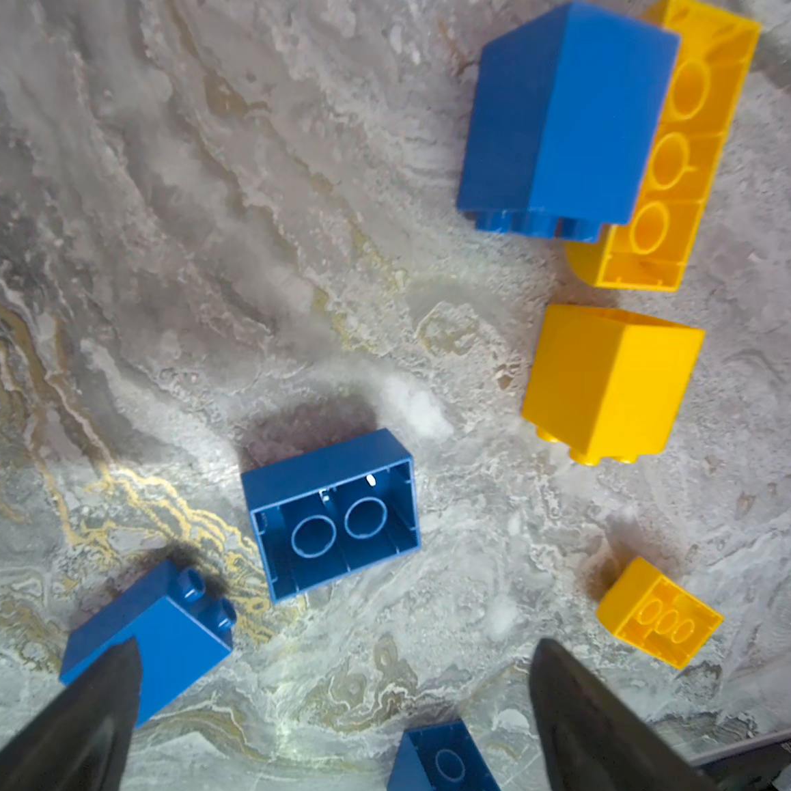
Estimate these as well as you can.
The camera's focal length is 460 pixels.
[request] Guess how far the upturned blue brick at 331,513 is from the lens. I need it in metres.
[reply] roughly 0.139 metres
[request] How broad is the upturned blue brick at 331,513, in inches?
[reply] roughly 2.0 inches
